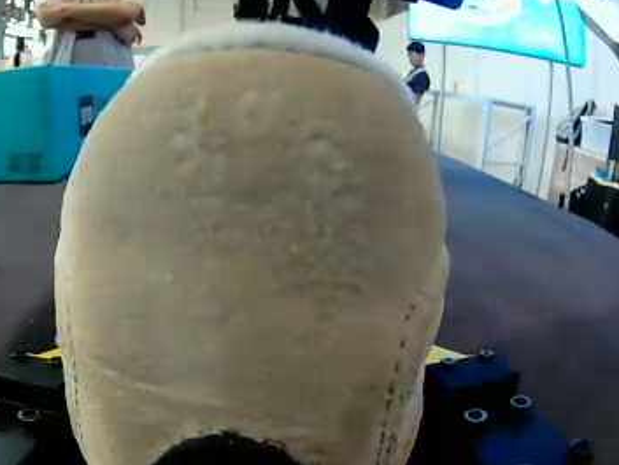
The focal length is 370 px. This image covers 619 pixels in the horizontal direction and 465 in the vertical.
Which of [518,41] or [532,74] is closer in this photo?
[518,41]

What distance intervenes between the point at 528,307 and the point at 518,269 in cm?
5.7

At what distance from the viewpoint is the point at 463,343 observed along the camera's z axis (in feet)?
0.575

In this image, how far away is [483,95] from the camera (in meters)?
3.079

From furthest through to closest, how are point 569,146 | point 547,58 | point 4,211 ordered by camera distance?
point 569,146 > point 547,58 > point 4,211

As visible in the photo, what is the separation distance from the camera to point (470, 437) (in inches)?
2.42

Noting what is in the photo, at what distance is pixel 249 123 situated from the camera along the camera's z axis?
0.149 ft

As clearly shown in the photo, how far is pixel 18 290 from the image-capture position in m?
0.165

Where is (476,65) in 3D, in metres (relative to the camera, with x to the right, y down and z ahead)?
(1.660, -1.527, 3.058)

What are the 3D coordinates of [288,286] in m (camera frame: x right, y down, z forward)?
(-0.003, 0.007, 0.048)

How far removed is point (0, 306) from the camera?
148 millimetres

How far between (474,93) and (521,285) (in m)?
3.533

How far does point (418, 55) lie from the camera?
3.125m

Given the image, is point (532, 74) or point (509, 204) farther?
point (532, 74)

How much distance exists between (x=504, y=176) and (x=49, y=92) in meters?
3.626

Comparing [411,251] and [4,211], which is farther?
[4,211]

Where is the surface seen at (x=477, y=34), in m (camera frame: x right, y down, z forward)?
(0.919, -0.985, 1.592)

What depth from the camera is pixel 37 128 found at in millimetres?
321

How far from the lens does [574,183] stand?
8.085 feet

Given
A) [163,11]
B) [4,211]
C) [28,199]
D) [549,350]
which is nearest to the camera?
[549,350]

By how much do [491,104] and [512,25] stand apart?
151.8cm

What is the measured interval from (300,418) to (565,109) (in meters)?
3.415

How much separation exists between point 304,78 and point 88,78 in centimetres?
51.0
